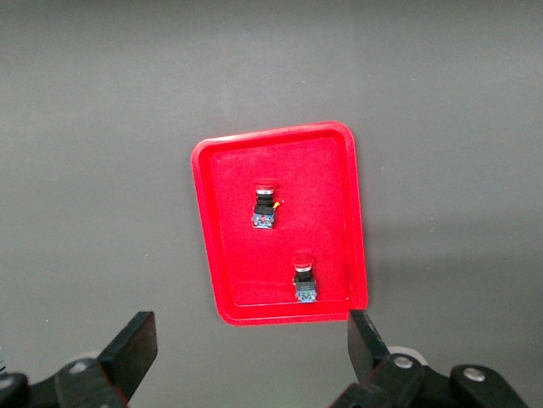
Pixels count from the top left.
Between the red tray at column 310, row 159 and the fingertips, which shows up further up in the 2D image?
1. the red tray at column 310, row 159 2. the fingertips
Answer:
1.
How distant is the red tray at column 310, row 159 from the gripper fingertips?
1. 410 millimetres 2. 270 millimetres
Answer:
1.
